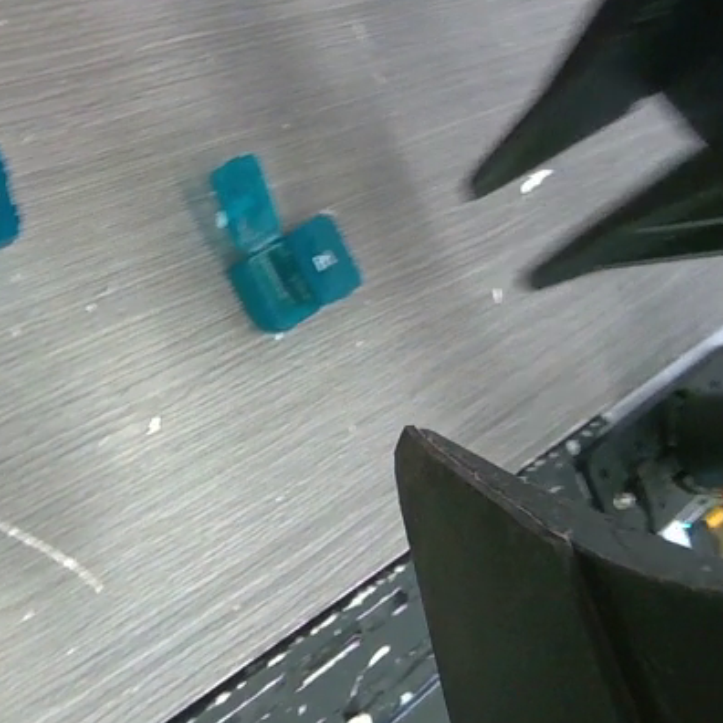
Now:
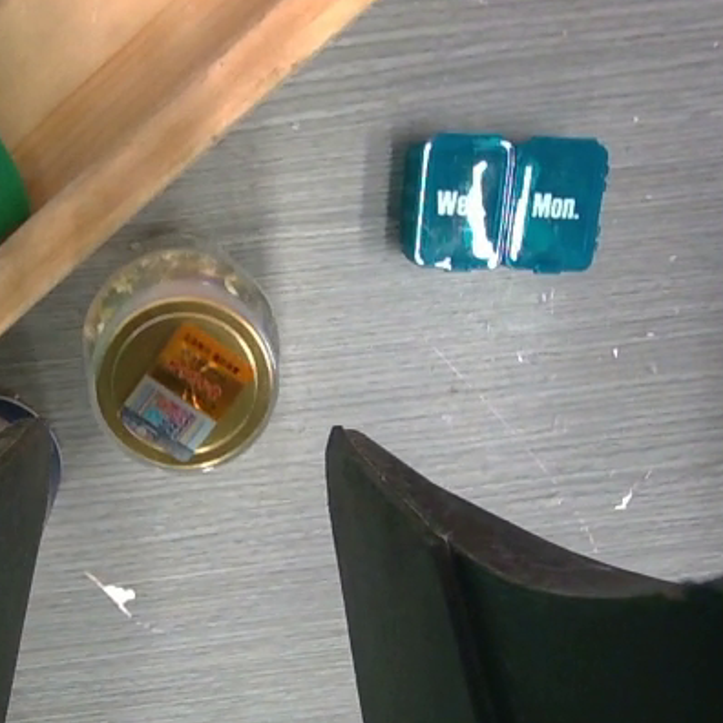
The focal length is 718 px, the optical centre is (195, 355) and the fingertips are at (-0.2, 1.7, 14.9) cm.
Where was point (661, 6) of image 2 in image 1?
[14, 62]
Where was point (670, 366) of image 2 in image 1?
[138, 307]
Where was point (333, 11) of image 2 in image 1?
out of view
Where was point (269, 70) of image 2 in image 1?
out of view
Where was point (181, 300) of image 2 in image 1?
out of view
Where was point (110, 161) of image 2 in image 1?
out of view
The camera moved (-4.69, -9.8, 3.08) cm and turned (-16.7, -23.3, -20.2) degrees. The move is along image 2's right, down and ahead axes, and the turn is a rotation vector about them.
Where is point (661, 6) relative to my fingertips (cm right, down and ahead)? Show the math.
Same point in image 1: (14, 62)
Lens distortion: small
Corrected for the turn = (14, 62) rotated by (16.7, 23.3, 20.2) degrees = (480, -229)
Disparity in y = -229 - 6 = -235 px
Pixels from centre = -229 - 355 = -584 px
Depth = (focal length * move down - pixels from centre * move ahead) / disparity = (718 * (-9.8) - (-584) * 3.08) / (-235) = (-7036.4 - (-1798.72)) / (-235) = -5237.68 / (-235) = 22.3 cm
Right of the camera ≈ 14.7 cm
Down from the camera ≈ -11.0 cm
From the fingertips = (right, down, depth) - fingertips = (14.7, -11.0, 22.3) - (-0.2, 1.7, 14.9) = (14.9, -12.7, 7.4) cm
Between the fingers? no
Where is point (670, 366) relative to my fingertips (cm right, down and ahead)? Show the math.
Same point in image 1: (138, 307)
Lens distortion: small
Corrected for the turn = (138, 307) rotated by (16.7, 23.3, 20.2) degrees = (506, 115)
Disparity in y = 115 - 366 = -251 px
Pixels from centre = 115 - 355 = -240 px
Depth = (focal length * move down - pixels from centre * move ahead) / disparity = (718 * (-9.8) - (-240) * 3.08) / (-251) = (-7036.4 - (-739.2)) / (-251) = -6297.2 / (-251) = 25.1 cm
Right of the camera ≈ 16.9 cm
Down from the camera ≈ 0.4 cm
From the fingertips = (right, down, depth) - fingertips = (16.9, 0.4, 25.1) - (-0.2, 1.7, 14.9) = (17.1, -1.3, 10.2) cm
Between the fingers? no
